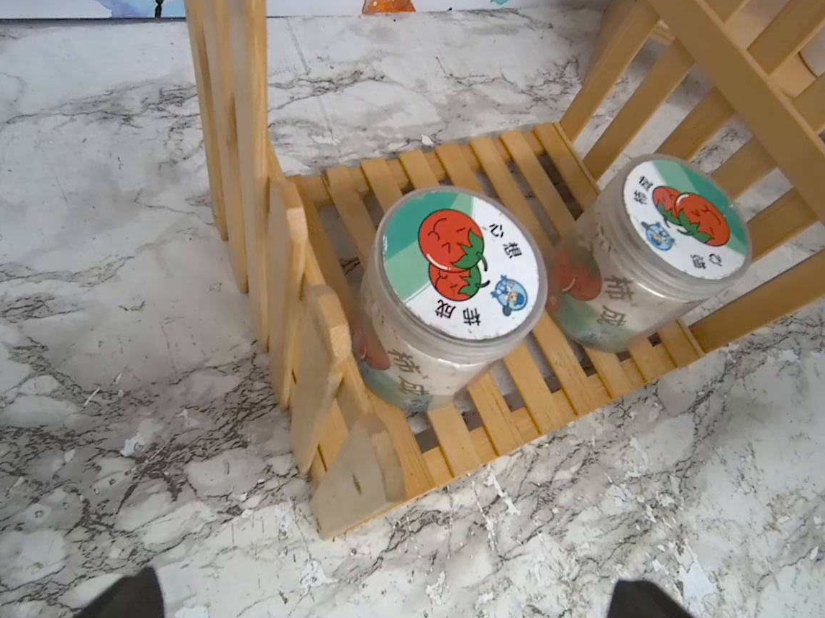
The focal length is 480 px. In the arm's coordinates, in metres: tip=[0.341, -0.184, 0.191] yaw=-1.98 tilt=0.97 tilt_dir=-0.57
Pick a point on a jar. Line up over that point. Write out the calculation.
Jar: pixel (451, 296)
Where the gripper would land: (307, 600)
Offset right in the image ≈ 0.044 m
Offset up in the image ≈ 0.109 m
Image right, in the arm's axes = (cos(yaw), sin(yaw)) = (cos(-1.98), sin(-1.98)) = (-0.398, -0.917)
Image up, in the arm's axes = (-sin(yaw), cos(yaw)) = (0.917, -0.398)
Move = offset right * image right + offset up * image up = 0.044 * (-0.398, -0.917) + 0.109 * (0.917, -0.398) = (0.082, -0.084) m
New position = tip + move = (0.341, -0.184) + (0.082, -0.084) = (0.423, -0.268) m
Distance to move = sqrt(0.082^2 + (-0.084)^2) = 0.117 m
Lined up already (within 0.02 m)? 0.117 >= 0.02, so no
